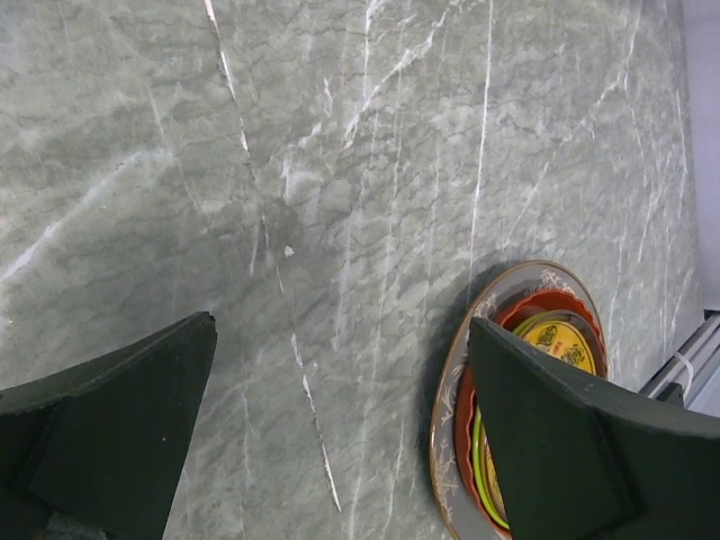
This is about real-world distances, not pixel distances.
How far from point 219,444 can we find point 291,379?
0.148 ft

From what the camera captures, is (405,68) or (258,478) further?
(405,68)

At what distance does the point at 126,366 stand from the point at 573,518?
93 mm

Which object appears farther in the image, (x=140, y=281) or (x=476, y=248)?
(x=476, y=248)

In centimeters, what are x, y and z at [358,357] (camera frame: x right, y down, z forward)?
(0.0, 4.8, 24.9)

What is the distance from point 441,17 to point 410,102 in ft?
0.220

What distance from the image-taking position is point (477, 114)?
304 millimetres

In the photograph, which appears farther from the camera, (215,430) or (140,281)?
(215,430)

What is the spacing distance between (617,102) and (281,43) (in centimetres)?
36.6

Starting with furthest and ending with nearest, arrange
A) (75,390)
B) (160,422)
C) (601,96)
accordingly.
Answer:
1. (601,96)
2. (160,422)
3. (75,390)

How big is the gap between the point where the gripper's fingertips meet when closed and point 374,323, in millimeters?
107

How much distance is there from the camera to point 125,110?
0.579 ft

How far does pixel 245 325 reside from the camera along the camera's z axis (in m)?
0.209

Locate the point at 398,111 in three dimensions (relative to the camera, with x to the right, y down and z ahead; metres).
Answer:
(0.024, -0.096, 0.262)

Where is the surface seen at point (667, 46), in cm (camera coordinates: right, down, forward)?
(35.4, -25.9, 49.9)

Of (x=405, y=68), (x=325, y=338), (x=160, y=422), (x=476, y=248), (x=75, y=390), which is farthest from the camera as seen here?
(x=476, y=248)

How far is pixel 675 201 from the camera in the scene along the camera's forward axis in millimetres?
525

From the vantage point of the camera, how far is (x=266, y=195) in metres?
0.214

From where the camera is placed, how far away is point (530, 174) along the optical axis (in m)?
0.344

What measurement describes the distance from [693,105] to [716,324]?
12.17 inches

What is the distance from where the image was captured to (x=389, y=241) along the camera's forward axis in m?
0.260

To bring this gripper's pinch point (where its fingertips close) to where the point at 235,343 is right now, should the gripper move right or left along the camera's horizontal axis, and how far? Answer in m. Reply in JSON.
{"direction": "left", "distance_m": 0.052}

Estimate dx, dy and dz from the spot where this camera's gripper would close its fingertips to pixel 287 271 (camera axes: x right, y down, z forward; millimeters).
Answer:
(-30, -18, 72)

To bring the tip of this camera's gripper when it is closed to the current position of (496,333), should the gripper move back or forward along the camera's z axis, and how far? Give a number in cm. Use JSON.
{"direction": "back", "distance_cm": 2.6}

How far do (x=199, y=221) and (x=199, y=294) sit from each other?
33mm

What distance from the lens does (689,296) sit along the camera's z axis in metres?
0.563

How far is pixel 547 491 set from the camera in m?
0.086
